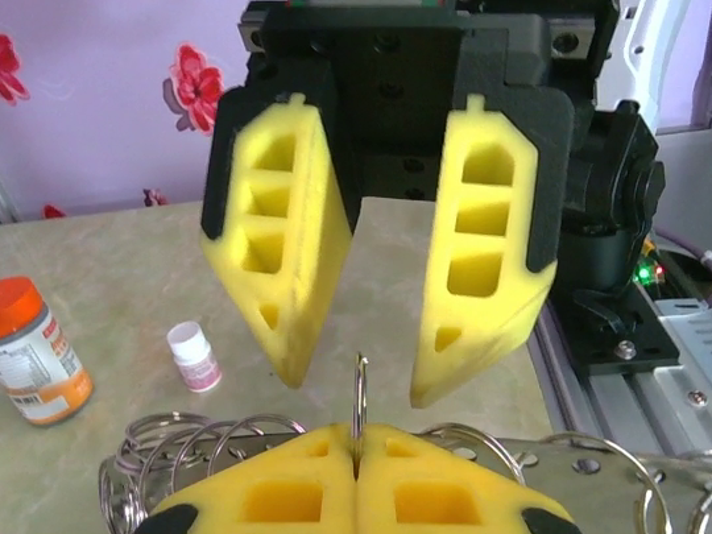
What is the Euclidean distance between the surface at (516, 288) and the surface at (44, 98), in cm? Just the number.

79.6

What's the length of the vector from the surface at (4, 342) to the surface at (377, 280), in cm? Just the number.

30.1

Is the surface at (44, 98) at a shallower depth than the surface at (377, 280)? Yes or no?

no

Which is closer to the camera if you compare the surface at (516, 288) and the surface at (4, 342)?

surface at (516, 288)

